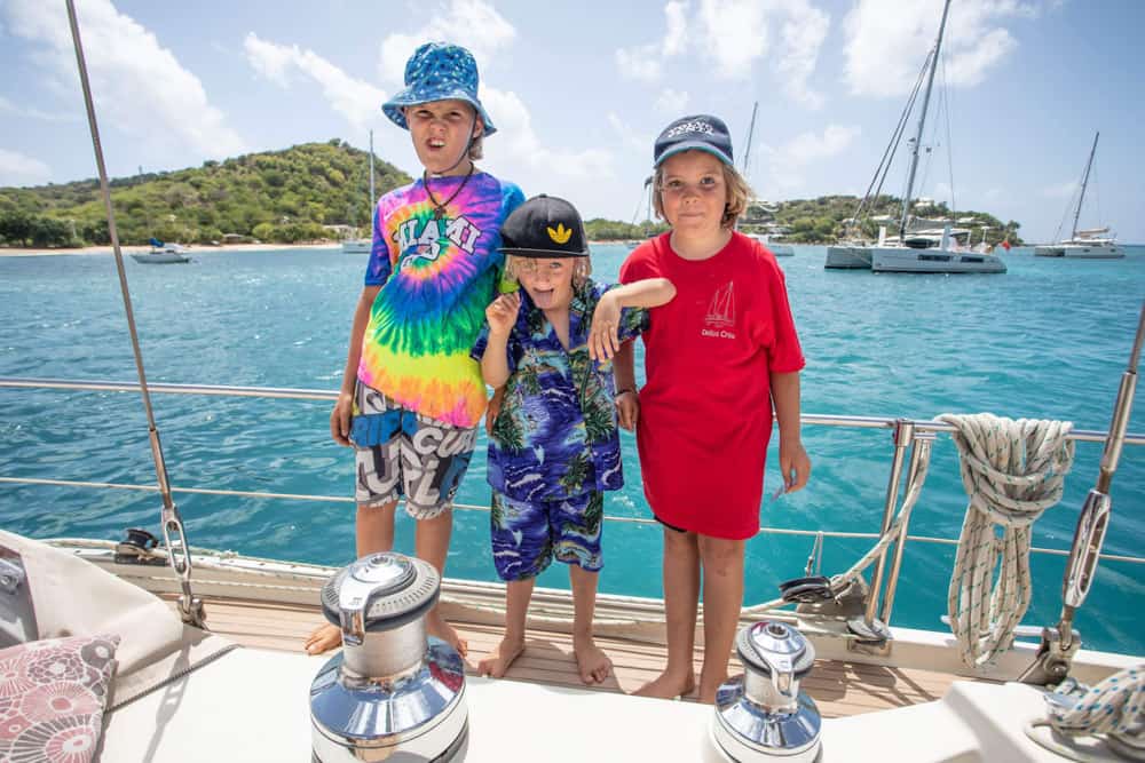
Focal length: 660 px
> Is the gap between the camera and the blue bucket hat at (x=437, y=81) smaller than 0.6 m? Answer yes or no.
no
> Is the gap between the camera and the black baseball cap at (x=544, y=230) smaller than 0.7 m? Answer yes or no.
no
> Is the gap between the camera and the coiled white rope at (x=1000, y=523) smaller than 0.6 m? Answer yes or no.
no
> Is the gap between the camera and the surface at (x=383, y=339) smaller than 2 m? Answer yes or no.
yes
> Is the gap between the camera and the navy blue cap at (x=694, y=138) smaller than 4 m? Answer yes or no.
yes
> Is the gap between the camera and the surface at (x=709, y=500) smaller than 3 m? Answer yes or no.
yes
